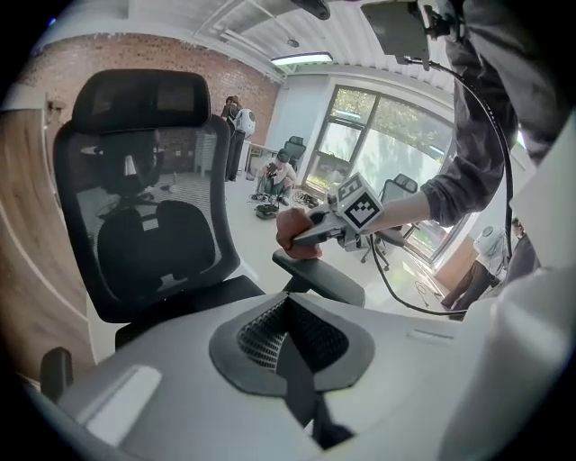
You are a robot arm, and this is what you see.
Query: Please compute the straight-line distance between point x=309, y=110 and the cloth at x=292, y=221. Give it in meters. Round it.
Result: roughly 3.22 m
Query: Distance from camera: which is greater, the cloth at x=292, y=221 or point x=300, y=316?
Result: It's the cloth at x=292, y=221.
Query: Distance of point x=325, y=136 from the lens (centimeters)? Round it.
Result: Its depth is about 255 cm.
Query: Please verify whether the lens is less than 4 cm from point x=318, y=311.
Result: no
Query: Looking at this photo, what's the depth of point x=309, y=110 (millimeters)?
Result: The camera is 2322 mm from point x=309, y=110.
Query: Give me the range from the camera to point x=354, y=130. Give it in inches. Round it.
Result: It's roughly 87 in from the lens.
